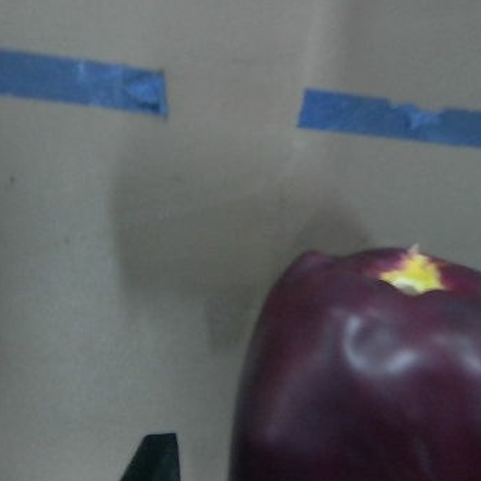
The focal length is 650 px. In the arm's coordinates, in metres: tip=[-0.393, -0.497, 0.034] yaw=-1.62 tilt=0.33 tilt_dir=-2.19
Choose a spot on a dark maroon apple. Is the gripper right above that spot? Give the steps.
Dark maroon apple: pixel (393, 412)
Where the gripper would land: (372, 442)
Gap right in the picture ≈ 0.006 m
Gap up in the picture ≈ 0.007 m
Picture right, in the arm's axes = (cos(yaw), sin(yaw)) = (cos(-1.62), sin(-1.62)) = (-0.049, -0.999)
Picture up, in the arm's axes = (-sin(yaw), cos(yaw)) = (0.999, -0.049)
Move = gap right · picture right + gap up · picture up = 0.006 · (-0.049, -0.999) + 0.007 · (0.999, -0.049) = (0.007, -0.006) m
Goal = tip + move = (-0.393, -0.497) + (0.007, -0.006) = (-0.386, -0.503) m
Length of the move = √(0.007² + (-0.006)²) = 0.009 m
Lined up (within 0.02 m)? 0.009 < 0.02, so yes
